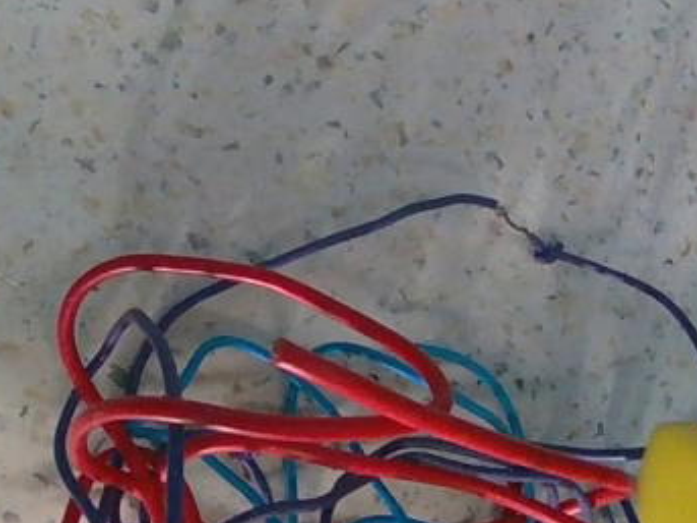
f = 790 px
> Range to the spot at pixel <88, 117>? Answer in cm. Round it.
13 cm.
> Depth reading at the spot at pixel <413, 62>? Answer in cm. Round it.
15 cm.
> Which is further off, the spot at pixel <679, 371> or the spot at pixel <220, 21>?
The spot at pixel <679, 371>.
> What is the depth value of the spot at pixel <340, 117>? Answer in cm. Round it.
15 cm.
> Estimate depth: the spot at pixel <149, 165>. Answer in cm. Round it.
13 cm.
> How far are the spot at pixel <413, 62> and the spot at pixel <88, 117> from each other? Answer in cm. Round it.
6 cm.
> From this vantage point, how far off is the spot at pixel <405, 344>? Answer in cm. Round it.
13 cm.
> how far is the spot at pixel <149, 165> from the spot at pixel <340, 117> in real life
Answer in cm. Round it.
4 cm.
